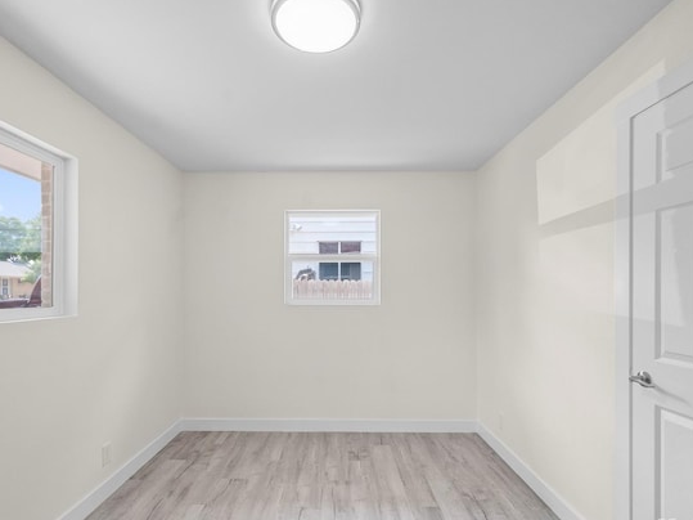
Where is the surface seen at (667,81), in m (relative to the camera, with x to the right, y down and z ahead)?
(1.30, -0.72, 1.77)

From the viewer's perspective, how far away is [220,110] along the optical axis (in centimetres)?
266

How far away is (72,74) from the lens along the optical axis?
2.17 metres

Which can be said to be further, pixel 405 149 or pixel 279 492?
pixel 405 149

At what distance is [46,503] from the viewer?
2136 mm

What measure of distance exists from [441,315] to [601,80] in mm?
2473

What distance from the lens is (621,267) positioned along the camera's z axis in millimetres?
2019

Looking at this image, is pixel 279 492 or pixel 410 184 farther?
pixel 410 184

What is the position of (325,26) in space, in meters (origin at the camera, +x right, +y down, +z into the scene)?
(-0.09, -0.95, 1.72)

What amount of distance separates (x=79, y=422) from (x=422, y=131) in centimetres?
292

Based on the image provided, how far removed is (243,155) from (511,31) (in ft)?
7.68

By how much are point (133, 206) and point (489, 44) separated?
8.47 ft

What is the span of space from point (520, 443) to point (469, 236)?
189 cm

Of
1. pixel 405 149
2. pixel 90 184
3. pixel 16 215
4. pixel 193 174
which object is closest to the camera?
pixel 16 215

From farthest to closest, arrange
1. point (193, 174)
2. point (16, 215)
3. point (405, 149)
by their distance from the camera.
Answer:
point (193, 174)
point (405, 149)
point (16, 215)

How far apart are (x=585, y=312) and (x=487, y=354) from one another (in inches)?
64.1

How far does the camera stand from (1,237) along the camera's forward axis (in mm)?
2019

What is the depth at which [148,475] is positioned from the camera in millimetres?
3034

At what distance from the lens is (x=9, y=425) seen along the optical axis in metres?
1.90

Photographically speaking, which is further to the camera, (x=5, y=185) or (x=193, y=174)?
(x=193, y=174)

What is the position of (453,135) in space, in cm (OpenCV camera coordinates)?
(80, -93, 320)

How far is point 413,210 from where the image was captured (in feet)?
13.7

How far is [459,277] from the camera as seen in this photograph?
418 cm
